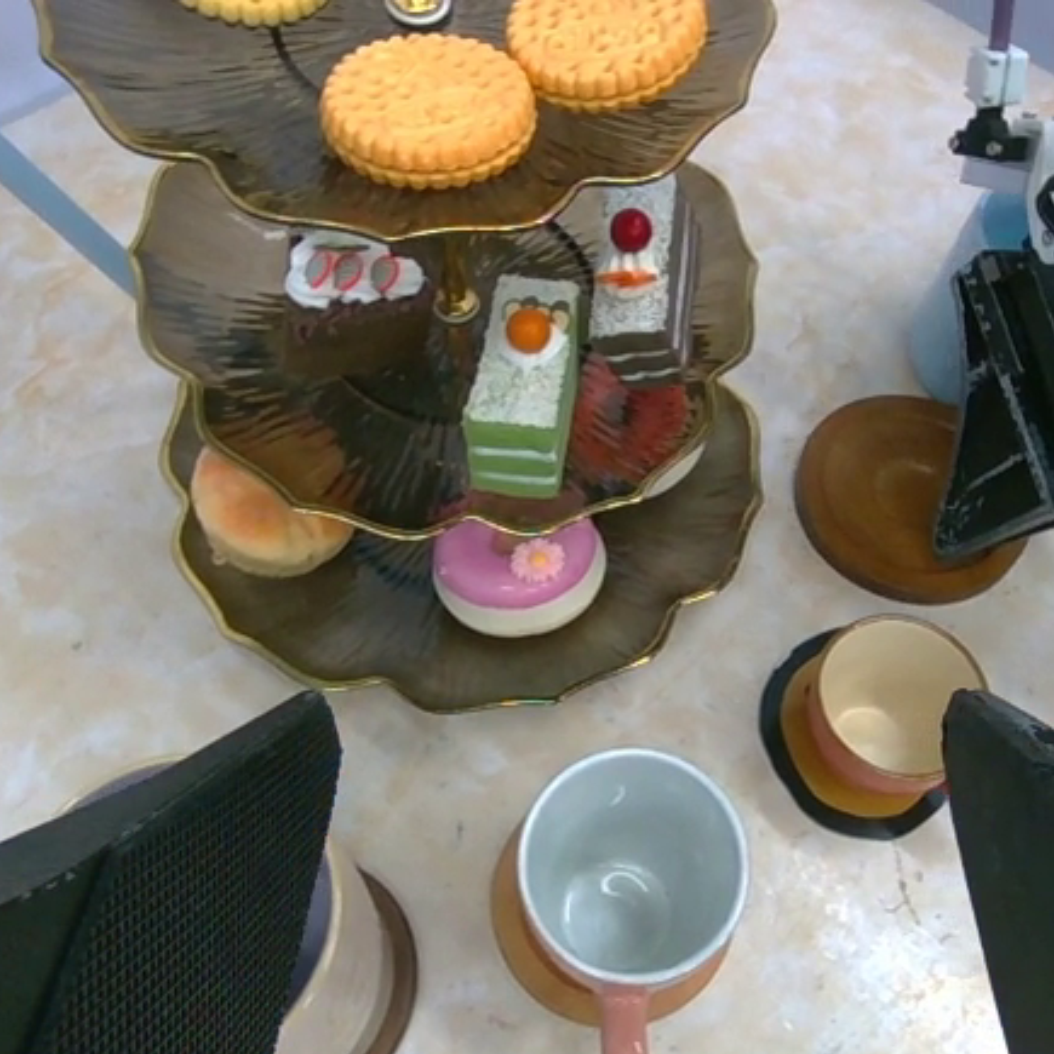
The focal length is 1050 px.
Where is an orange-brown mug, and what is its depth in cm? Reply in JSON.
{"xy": [897, 665], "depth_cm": 38.9}
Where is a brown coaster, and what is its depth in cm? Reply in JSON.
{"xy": [883, 442], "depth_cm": 48.9}
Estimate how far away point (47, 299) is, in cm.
51.2
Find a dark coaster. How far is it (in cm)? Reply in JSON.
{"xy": [868, 829], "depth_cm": 41.1}
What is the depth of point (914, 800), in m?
0.415
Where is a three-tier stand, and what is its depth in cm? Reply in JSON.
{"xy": [318, 388], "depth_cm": 34.2}
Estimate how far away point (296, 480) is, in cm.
31.4
